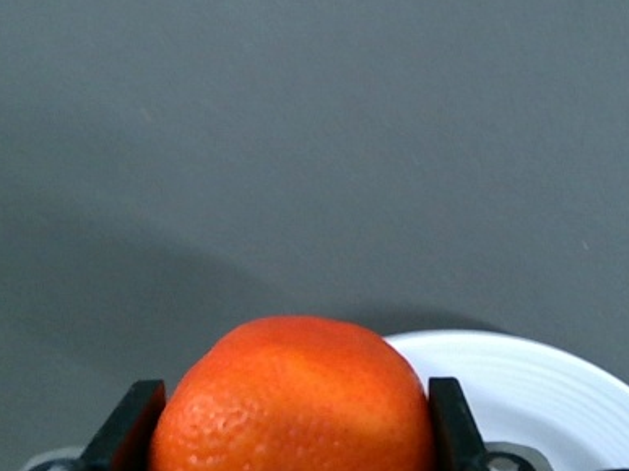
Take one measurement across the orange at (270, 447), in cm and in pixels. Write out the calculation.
Physical size ≈ 5.9 cm
Endpoints: (150, 447), (433, 447)
Size in pixels = 433 - 150 = 283 px
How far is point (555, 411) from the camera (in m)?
0.24
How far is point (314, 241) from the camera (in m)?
0.28
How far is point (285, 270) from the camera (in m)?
0.28
